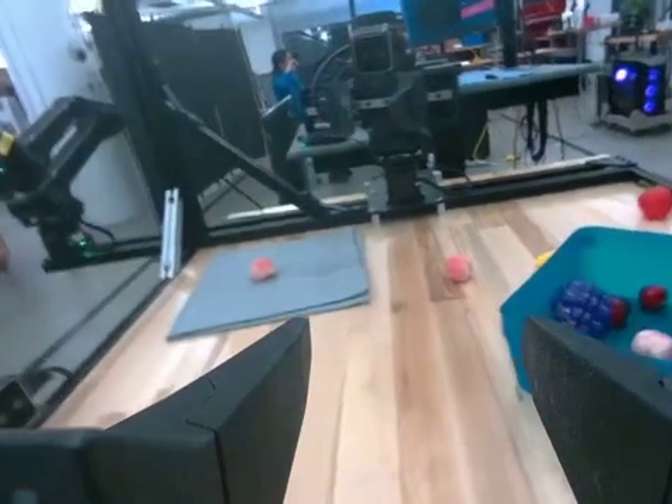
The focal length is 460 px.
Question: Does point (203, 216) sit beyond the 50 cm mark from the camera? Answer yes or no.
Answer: Yes.

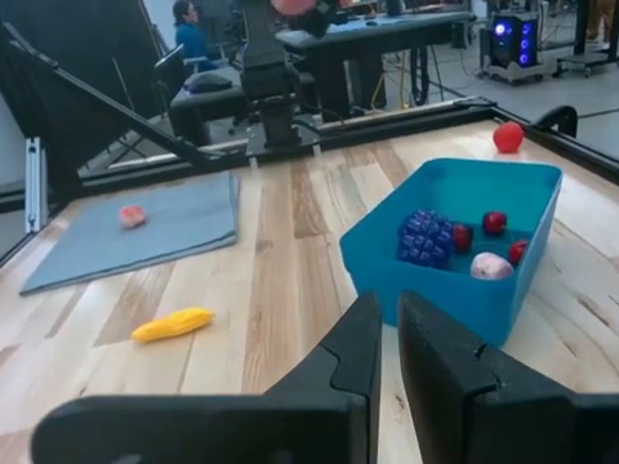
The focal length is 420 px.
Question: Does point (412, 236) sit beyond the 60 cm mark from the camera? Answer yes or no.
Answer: No.

